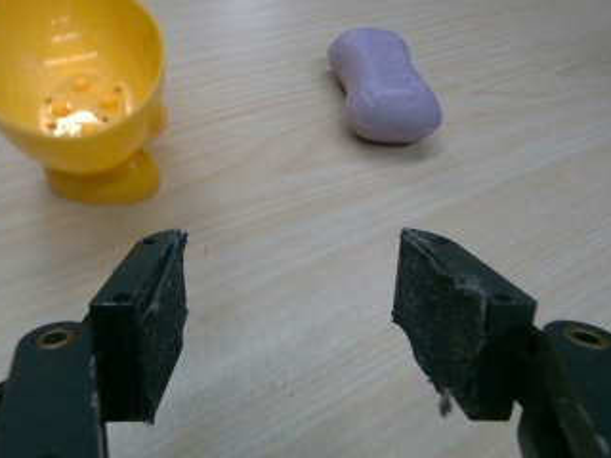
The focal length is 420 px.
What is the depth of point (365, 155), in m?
0.226
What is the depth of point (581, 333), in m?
0.064
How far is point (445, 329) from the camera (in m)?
0.079
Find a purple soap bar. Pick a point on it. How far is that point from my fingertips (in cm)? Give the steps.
Where the fingertips would meet: at (293, 256), depth ≈ 11.4 cm
Purple soap bar: at (394, 115), depth ≈ 20.7 cm
Ahead = object depth - fingertip depth = 20.7 - 11.4 = 9.3 cm
Right of the fingertips ≈ 5.9 cm
Down from the fingertips ≈ -6.5 cm
Total distance = √(ahead² + right² + down²) = √(9.3² + 5.9² + (-6.5)²) = 12.8 cm
